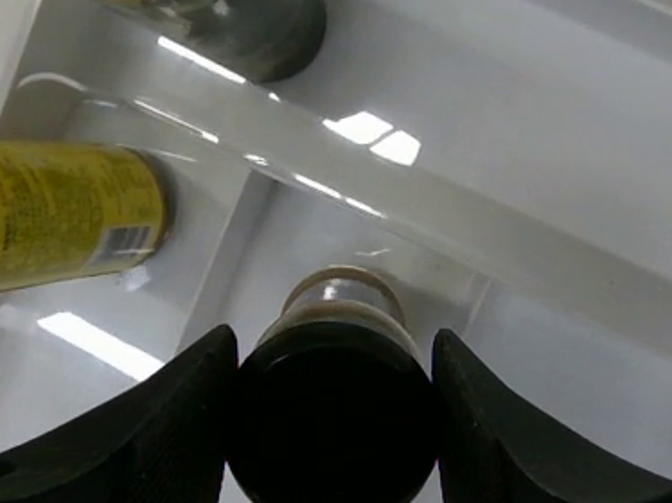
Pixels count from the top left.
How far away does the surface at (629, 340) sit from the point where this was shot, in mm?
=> 233 millimetres
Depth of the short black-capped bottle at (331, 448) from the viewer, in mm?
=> 124 millimetres
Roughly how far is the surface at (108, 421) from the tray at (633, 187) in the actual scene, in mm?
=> 191 millimetres
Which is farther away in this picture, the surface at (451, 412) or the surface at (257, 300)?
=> The surface at (257, 300)
